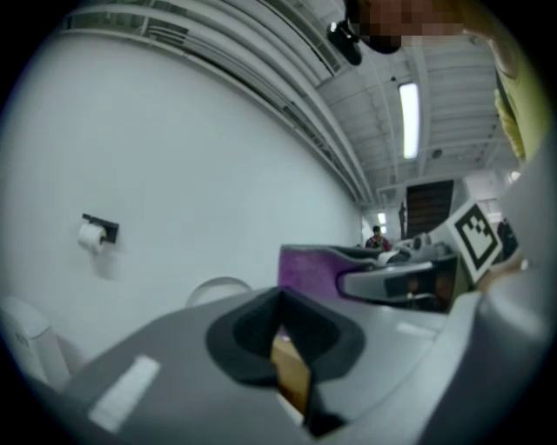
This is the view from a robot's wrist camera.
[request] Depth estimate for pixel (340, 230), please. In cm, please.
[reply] 221.9 cm.
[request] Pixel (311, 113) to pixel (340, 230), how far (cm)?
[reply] 185.4 cm.
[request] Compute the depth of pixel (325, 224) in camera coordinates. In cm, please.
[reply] 180.5 cm.
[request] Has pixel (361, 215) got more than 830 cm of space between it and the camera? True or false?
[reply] False.
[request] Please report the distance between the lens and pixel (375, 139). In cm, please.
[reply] 159.4 cm.
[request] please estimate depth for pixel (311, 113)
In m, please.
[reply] 1.104 m.
